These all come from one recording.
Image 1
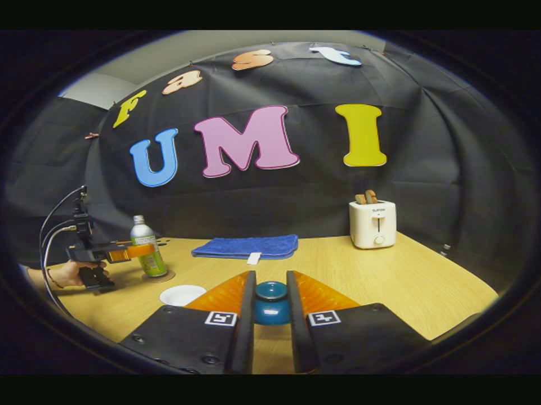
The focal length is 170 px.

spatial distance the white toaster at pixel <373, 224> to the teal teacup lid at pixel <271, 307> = 15 in
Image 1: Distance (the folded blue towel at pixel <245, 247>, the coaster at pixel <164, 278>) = 11 in
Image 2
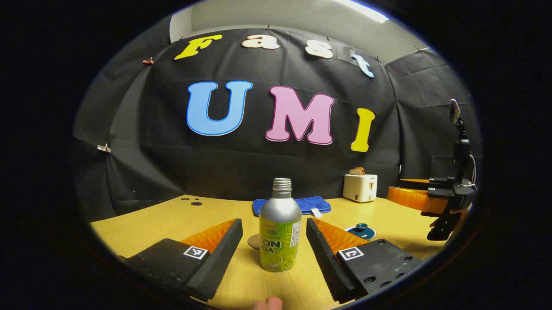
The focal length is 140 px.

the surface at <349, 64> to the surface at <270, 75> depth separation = 4 in
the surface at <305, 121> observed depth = 26 in
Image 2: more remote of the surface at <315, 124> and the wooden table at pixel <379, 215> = The surface at <315, 124>
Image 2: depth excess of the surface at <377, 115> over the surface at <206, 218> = 17 in
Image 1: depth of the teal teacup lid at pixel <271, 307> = 4 in
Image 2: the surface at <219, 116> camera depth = 23 in
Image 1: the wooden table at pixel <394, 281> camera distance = 8 in
